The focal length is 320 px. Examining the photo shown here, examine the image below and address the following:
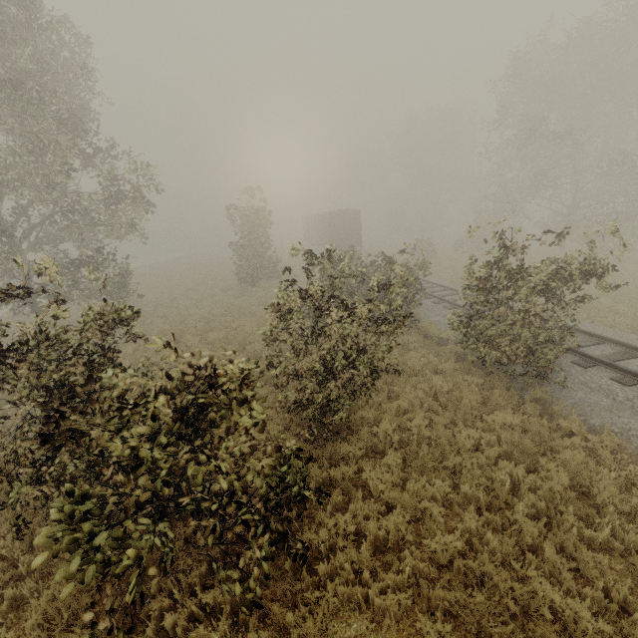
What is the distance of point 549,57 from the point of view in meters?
23.5

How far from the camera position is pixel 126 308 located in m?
5.20

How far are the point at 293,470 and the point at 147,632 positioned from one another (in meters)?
2.68

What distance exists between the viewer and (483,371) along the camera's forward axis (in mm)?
9078

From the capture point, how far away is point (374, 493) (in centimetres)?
600

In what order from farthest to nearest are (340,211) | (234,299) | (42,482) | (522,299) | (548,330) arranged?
(340,211)
(234,299)
(548,330)
(522,299)
(42,482)

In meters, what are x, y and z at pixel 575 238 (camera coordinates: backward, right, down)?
(-23.95, 19.27, -6.03)

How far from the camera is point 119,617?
427 cm

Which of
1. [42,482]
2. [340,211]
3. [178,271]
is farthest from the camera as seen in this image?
[178,271]

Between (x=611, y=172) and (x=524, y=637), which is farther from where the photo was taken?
(x=611, y=172)

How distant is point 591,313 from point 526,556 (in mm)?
12335

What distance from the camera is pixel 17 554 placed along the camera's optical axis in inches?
215

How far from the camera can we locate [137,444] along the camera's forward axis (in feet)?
12.3

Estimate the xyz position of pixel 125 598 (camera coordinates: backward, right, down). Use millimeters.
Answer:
(-4520, -2747, 3962)

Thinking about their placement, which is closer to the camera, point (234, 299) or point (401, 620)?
point (401, 620)

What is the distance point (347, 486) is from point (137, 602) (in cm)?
365

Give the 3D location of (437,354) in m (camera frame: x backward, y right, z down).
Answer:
(-11.32, 4.19, 1.26)

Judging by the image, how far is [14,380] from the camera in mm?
4574

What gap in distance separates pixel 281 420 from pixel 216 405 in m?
4.14

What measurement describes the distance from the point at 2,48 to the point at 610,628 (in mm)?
19965

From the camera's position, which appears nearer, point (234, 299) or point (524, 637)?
point (524, 637)
